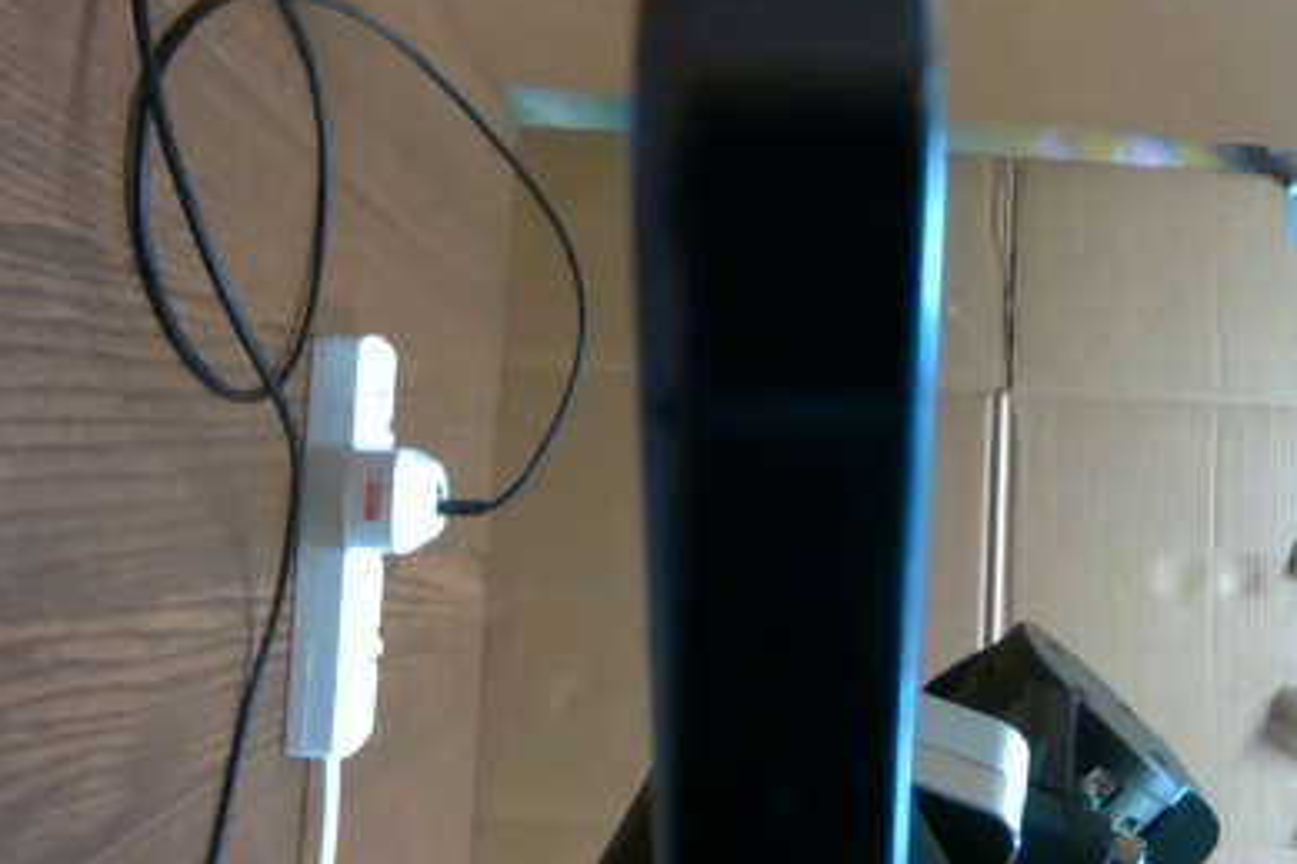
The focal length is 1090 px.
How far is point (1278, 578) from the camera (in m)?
0.949
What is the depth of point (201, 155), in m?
0.418
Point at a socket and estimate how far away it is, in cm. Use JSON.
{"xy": [348, 552], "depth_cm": 52.1}
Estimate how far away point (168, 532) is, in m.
0.403
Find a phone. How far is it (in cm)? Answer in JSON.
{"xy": [788, 401], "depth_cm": 5.1}
